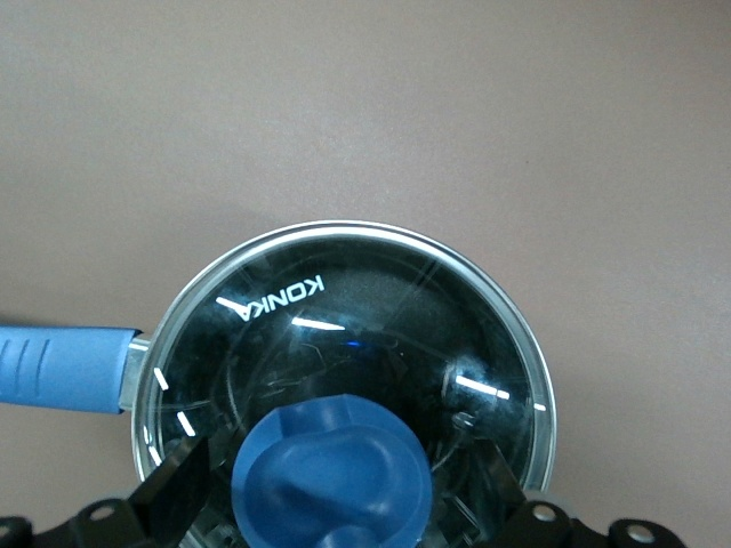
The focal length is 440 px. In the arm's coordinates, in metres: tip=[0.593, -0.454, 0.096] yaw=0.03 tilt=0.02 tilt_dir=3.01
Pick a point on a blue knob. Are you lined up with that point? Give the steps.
Blue knob: at (331, 474)
Where the gripper would land: (341, 446)
Gap right in the image ≈ 0.000 m
Gap up in the image ≈ 0.007 m (as if seen from straight overhead; perspective puts the point's pixel below the landing spot)
Image right, in the arm's axes = (cos(yaw), sin(yaw)) = (cos(0.03), sin(0.03)) = (1.000, 0.030)
Image up, in the arm's axes = (-sin(yaw), cos(yaw)) = (-0.030, 1.000)
Move = gap right × image right + gap up × image up = 0.000 × (1.000, 0.030) + 0.007 × (-0.030, 1.000) = (0.000, 0.007) m
New position = tip + move = (0.593, -0.454) + (0.000, 0.007) = (0.593, -0.447) m
Length of the move = √(0.000² + 0.007²) = 0.007 m
Lined up (within 0.02 m)? 0.007 < 0.02, so yes
